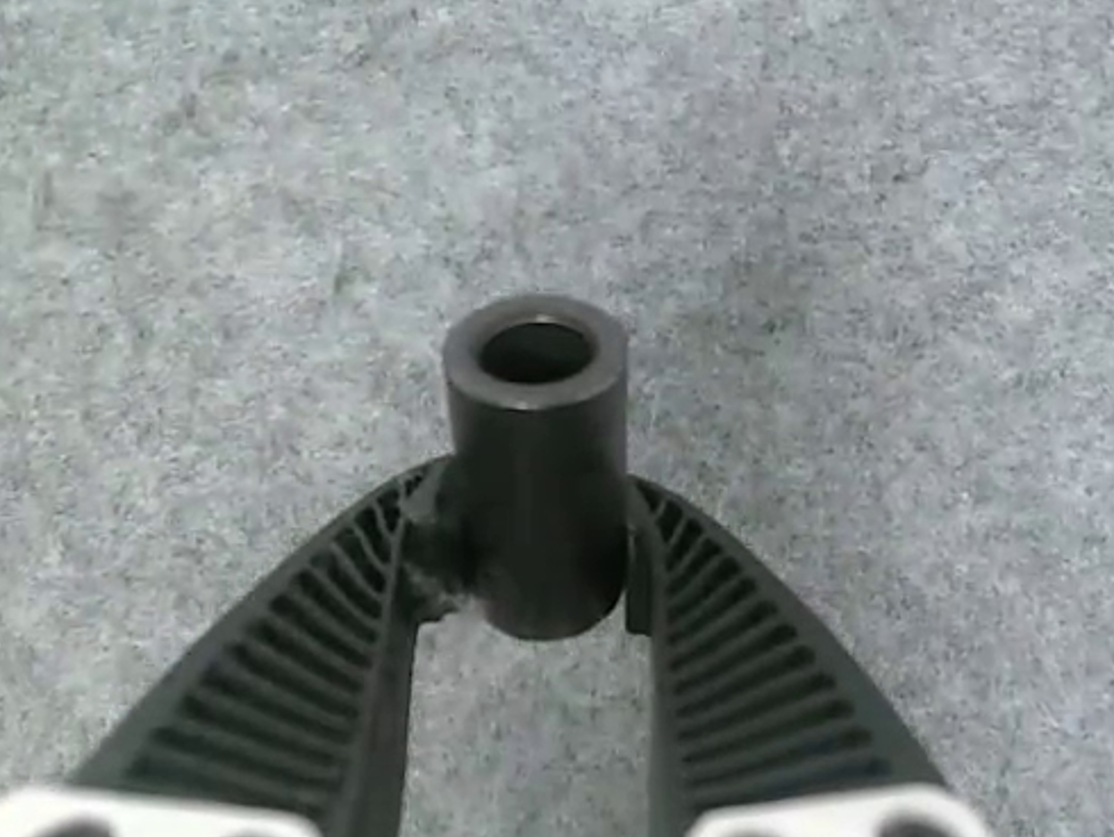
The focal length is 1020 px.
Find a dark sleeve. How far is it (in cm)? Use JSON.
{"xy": [535, 442], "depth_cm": 10.9}
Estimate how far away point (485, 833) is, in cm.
21.5
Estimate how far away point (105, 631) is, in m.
0.231
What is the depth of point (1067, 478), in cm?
24.3
